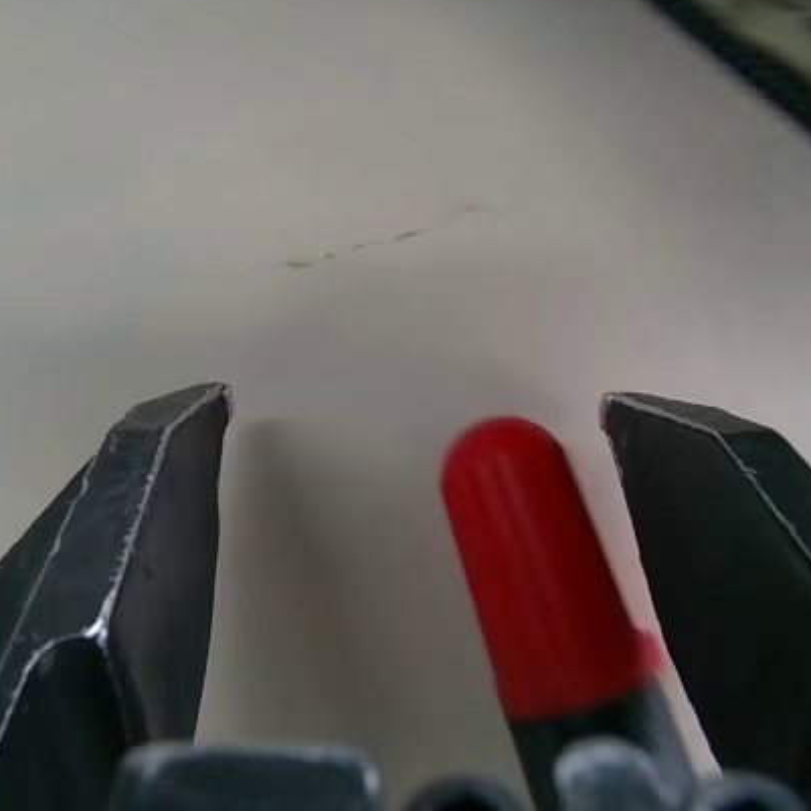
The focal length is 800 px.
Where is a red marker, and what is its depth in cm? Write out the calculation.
Location: (532, 571)
Opposite edges: (480, 628), (614, 583)
Apparent size = sqrt((614 - 480)**2 + (628 - 583)**2) = 141 px
Physical size ~ 1.7 cm
Depth = focal length * physical size / apparent size = 800 * 1.7 / 141 = 9.6 cm
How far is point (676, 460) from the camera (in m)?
0.08
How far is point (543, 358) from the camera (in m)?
0.12
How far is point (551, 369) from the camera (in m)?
0.12
